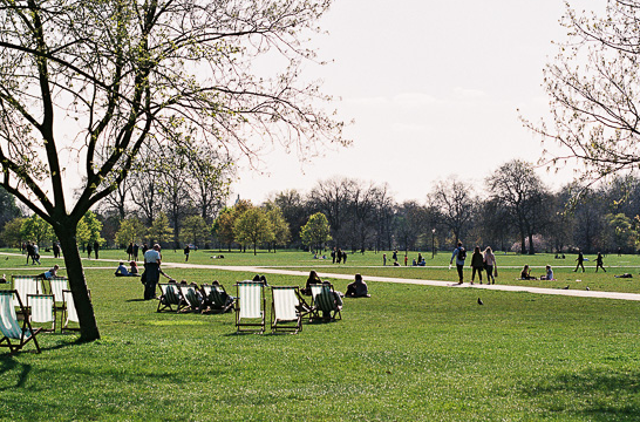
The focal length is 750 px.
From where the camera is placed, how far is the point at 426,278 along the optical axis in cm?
3866

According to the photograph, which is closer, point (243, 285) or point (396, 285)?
point (243, 285)

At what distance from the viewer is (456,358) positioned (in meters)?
11.7

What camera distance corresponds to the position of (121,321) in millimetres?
17965

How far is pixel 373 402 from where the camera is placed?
853cm

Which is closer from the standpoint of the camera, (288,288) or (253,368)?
(253,368)

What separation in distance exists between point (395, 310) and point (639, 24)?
11280 millimetres

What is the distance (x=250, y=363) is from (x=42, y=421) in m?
3.95

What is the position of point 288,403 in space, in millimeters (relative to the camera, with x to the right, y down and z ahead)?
(-353, 2169, 8515)

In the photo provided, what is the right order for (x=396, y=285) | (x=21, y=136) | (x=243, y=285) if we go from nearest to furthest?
1. (x=21, y=136)
2. (x=243, y=285)
3. (x=396, y=285)

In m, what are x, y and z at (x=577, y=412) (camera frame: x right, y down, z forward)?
(2.71, 2.11, 8.07)

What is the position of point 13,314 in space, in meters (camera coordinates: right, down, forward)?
(-4.81, 1.63, 11.65)

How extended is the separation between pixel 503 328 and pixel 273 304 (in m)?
5.05

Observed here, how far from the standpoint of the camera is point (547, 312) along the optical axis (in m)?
21.0

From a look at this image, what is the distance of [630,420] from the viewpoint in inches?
302

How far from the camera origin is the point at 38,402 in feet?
27.7

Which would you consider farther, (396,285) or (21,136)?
(396,285)

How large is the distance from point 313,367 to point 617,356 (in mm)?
4829

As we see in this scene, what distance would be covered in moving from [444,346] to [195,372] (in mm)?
4752

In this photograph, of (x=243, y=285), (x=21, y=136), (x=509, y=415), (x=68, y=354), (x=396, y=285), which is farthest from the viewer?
(x=396, y=285)

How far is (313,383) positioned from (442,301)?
593 inches

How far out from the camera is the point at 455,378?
32.8 ft

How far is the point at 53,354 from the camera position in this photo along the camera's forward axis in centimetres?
1177
